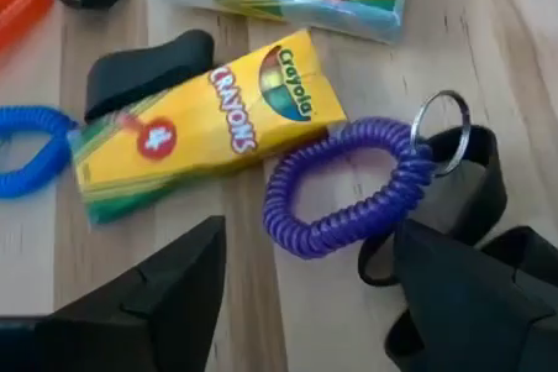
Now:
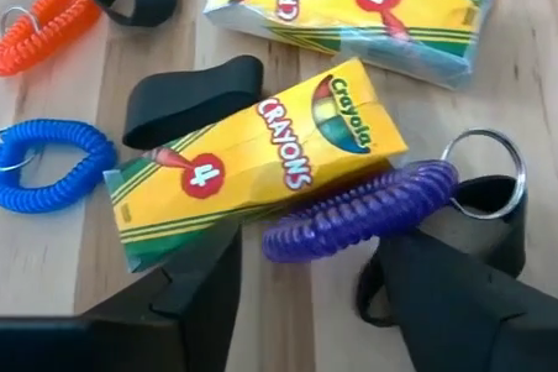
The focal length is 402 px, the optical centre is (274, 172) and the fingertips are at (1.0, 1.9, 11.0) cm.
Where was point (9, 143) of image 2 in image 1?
out of view
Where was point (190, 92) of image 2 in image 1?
[144, 68]
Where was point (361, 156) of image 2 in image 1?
[302, 123]
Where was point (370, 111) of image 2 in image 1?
[313, 81]
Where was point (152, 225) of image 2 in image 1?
[111, 185]
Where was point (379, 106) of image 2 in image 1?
[322, 77]
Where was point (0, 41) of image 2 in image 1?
out of view
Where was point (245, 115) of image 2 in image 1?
[197, 82]
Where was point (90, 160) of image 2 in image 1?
[56, 141]
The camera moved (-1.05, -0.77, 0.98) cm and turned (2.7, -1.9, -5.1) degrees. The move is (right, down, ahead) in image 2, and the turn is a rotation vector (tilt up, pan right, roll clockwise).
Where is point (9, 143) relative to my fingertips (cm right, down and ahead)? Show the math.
Match in image 1: out of view, so can't triangulate
Depth by eye: about 16.5 cm
Right of the camera = (x - centre x) * depth / focal length = (9 - 274) * 16.5 / 402 = -10.9 cm
Down from the camera = (y - centre y) * depth / focal length = (143 - 172) * 16.5 / 402 = -1.2 cm
From the fingertips = (right, down, depth) - fingertips = (-10.9, -1.2, 16.5) - (1.0, 1.9, 11.0) = (-11.9, -3.1, 5.5) cm
If I closed now, would that point be between the fingertips? no
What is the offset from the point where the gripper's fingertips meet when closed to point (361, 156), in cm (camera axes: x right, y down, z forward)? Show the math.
Match in image 1: (302, 123)
Lens distortion: small
With the camera's turn undone = (302, 123) rotated by (-2.7, 1.9, 5.1) degrees = (319, 145)
Disparity in x = 319 - 361 = -42 px
Pixels from centre = 319 - 274 = 45 px
Depth = (focal length * move right - pixels from centre * move ahead) / disparity = (402 * (-1.05) - 45 * 0.98) / (-42) = (-422.1 - 44.1) / (-42) = -466.2 / (-42) = 11.1 cm
Right of the camera = (x - centre x) * depth / focal length = (361 - 274) * 11.1 / 402 = 2.4 cm
Down from the camera = (y - centre y) * depth / focal length = (156 - 172) * 11.1 / 402 = -0.4 cm
From the fingertips = (right, down, depth) - fingertips = (2.4, -0.4, 11.1) - (1.0, 1.9, 11.0) = (1.4, -2.3, 0.1) cm
If I closed now, would that point be between the fingertips? no
